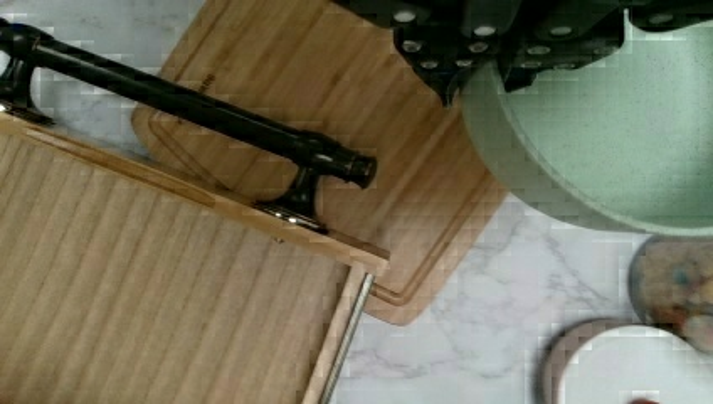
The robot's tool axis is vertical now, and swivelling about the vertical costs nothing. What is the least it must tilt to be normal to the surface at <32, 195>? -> 2°.
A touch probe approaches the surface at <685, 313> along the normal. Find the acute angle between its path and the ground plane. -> 3°.
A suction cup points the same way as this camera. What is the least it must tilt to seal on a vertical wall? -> 86°.
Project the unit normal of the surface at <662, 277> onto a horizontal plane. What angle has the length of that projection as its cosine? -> 2°.
